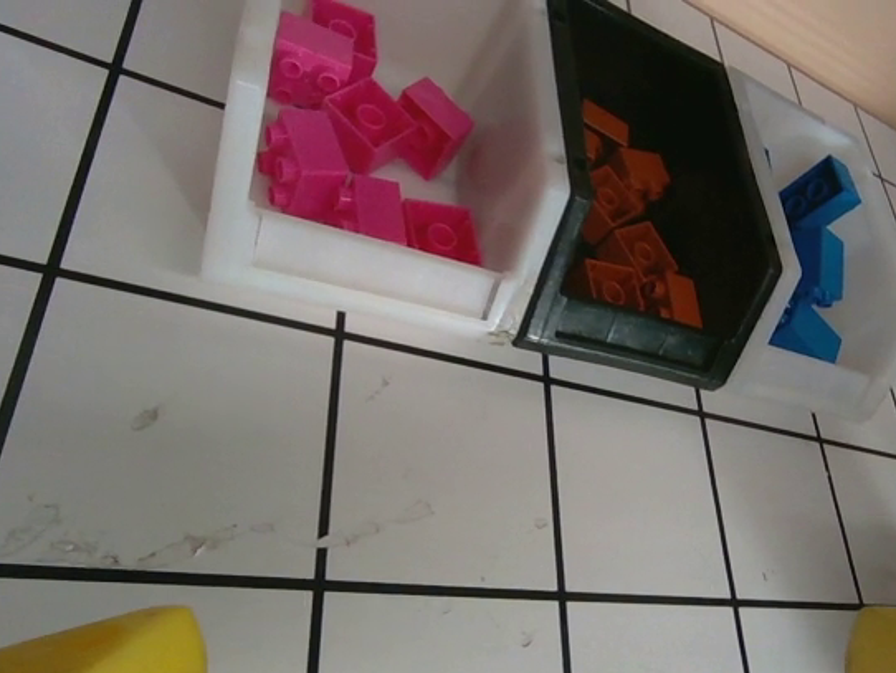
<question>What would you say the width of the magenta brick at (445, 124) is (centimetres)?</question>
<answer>3.4cm</answer>
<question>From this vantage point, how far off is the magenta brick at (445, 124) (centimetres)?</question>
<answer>29.8cm</answer>
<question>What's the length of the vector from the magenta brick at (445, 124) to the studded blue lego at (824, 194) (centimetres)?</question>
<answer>23.5cm</answer>
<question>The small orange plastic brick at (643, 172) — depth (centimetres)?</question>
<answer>36.2cm</answer>
